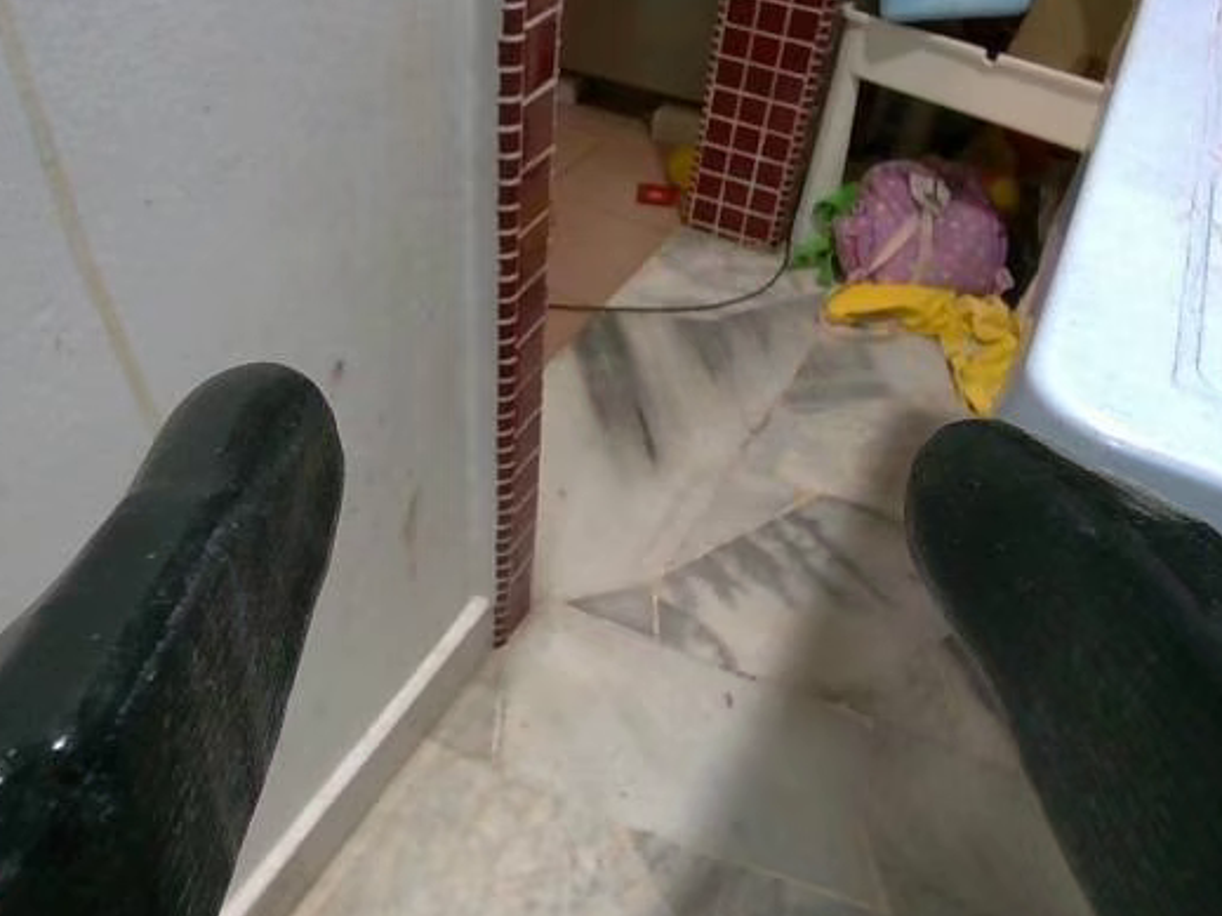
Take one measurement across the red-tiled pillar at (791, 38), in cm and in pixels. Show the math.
True size ≈ 17.1 cm
Edge pixels: (718, 26), (832, 46)
Size in the image = √((832 - 718)² + (46 - 26)²) = 116 px
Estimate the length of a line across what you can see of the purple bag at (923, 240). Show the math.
True size ≈ 18.9 cm
Edge pixels: (920, 282), (929, 163)
Size in the image = √((929 - 920)² + (282 - 163)²) = 119 px
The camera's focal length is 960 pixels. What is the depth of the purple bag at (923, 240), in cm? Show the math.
Depth = focal length · true size / size in the image = 960 · 18.9 / 119 = 152.5 cm
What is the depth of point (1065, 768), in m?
0.080
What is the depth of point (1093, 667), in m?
0.075
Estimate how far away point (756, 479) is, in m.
1.211
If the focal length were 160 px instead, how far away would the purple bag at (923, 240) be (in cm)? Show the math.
Depth = focal length · true size / size in the image = 160 · 18.9 / 119 = 25.4 cm
